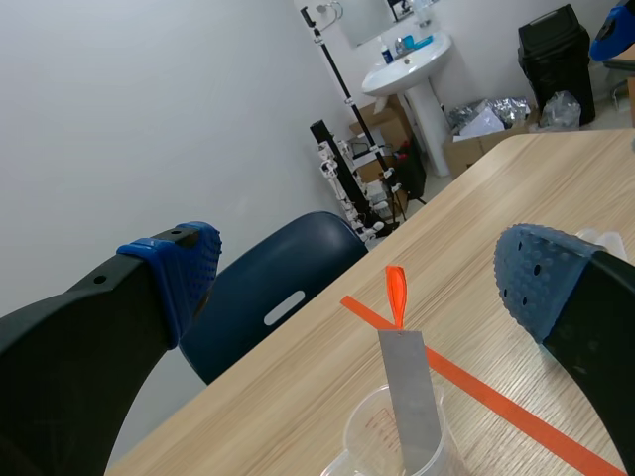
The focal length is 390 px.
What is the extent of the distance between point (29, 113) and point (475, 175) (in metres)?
1.147

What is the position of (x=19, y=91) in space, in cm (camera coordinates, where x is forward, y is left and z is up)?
(102.6, 80.1, 40.8)

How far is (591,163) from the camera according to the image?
2.047 ft

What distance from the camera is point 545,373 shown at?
38.9 centimetres

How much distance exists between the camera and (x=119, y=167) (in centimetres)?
118.2

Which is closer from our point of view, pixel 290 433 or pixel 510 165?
pixel 290 433

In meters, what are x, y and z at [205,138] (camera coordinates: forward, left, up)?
(1.447, 0.427, 0.397)

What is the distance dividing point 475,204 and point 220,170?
1.036m

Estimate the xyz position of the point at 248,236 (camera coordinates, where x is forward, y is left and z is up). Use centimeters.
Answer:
(149.3, 27.6, 3.2)

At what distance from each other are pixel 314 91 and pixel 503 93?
1.125 metres

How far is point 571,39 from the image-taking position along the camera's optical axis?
191.1cm

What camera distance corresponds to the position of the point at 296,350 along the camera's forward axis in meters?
0.611

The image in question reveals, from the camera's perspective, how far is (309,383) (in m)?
0.541

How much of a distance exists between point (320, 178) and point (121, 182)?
1.014 metres

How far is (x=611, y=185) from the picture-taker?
558mm

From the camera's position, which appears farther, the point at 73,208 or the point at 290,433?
the point at 73,208

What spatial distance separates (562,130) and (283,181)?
1.556 m

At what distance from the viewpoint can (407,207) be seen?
2.169 meters

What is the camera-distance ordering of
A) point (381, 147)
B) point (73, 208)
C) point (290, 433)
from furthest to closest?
point (381, 147) > point (73, 208) > point (290, 433)

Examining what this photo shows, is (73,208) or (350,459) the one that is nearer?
(350,459)

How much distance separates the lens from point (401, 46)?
2231mm

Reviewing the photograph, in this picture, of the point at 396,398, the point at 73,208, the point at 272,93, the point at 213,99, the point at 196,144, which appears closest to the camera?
the point at 396,398

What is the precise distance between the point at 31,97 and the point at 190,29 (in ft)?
2.266
